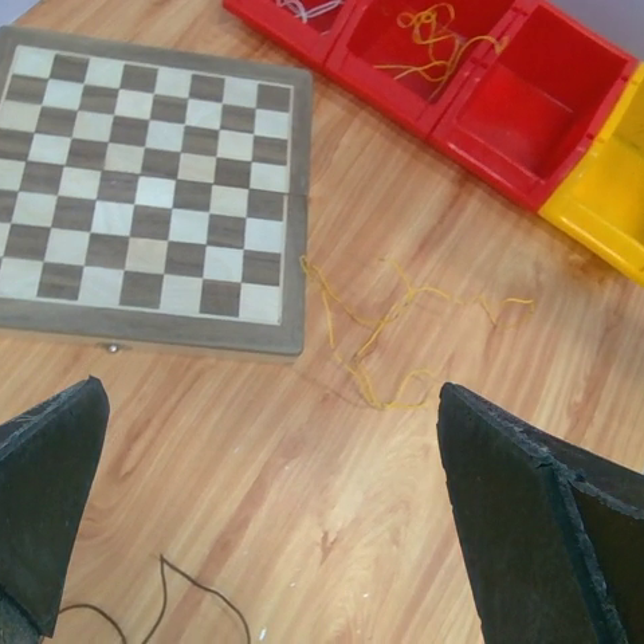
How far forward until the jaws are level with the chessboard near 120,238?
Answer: That'd be 0.266 m.
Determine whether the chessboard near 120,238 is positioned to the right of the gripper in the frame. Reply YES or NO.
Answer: NO.
